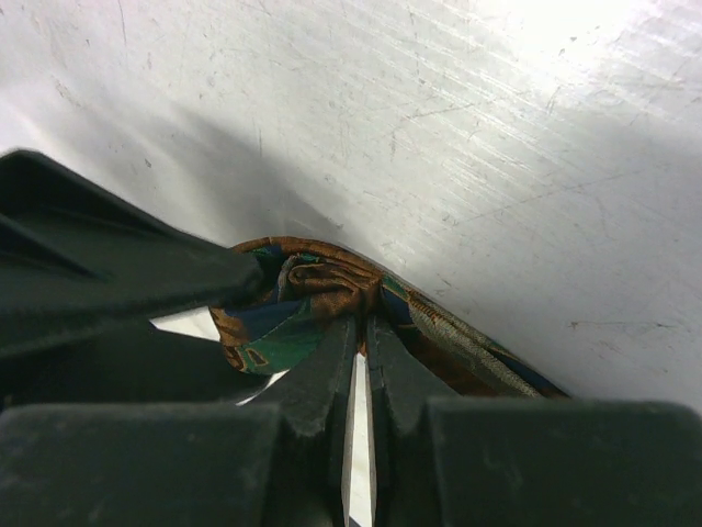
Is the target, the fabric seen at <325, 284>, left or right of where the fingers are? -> The answer is left.
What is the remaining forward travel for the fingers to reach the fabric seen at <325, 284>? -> 0.006 meters or so.
